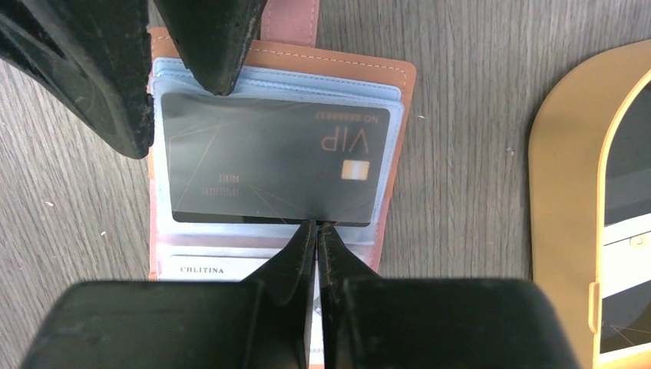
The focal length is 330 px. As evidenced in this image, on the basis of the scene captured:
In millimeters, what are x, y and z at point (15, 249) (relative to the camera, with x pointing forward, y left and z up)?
(142, 132, -26)

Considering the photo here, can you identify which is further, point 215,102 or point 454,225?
point 454,225

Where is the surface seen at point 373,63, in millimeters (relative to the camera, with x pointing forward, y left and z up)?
(133, -21, 50)

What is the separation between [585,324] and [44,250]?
9.19 inches

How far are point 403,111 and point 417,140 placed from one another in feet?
0.06

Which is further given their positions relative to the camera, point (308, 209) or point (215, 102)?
point (308, 209)

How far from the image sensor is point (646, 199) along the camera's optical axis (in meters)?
0.14

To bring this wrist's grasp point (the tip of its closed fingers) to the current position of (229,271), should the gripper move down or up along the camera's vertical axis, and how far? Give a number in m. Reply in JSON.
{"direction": "down", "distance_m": 0.018}

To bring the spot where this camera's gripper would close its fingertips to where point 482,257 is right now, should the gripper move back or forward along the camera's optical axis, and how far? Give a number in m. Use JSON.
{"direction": "forward", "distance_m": 0.021}

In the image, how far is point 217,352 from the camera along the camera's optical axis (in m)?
0.03

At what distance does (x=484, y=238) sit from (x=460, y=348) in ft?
0.50

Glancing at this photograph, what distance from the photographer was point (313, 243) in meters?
0.13

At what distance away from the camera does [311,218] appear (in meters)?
0.14

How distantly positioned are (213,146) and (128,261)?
7.1 centimetres

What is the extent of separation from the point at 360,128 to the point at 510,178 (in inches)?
3.24

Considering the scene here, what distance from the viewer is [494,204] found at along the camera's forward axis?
16.2cm

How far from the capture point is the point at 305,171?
135mm

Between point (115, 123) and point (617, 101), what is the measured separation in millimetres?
152

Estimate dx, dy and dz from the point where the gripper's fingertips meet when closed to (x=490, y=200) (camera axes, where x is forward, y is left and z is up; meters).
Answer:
(0.011, -0.085, 0.012)

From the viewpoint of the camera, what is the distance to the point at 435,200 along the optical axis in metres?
0.16

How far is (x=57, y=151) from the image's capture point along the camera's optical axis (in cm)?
13.2

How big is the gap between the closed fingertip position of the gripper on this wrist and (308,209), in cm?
1.2

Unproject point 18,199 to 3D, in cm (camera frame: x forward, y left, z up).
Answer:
(13.6, 12.5, -0.4)

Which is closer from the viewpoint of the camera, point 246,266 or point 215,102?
point 215,102

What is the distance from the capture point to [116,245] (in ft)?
0.48
